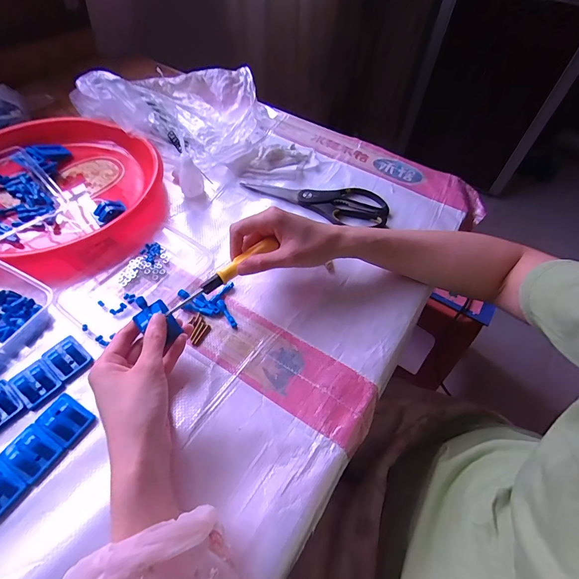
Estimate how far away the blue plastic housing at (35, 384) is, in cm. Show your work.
Opposite edges: (21, 398), (55, 374)
Physical span across the line of sight ≈ 4.2 cm
Apparent span = √((55 - 21)² + (398 - 374)²) = 42 px
Focal length ≈ 350 px
Depth = focal length · physical span / apparent span = 350 · 4.2 / 42 = 35.0 cm
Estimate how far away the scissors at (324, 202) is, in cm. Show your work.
Opposite edges: (241, 185), (378, 196)
Physical span across the line of sight ≈ 20.4 cm
Apparent span = √((378 - 241)² + (196 - 185)²) = 137 px
Depth = focal length · physical span / apparent span = 350 · 20.4 / 137 = 52.1 cm
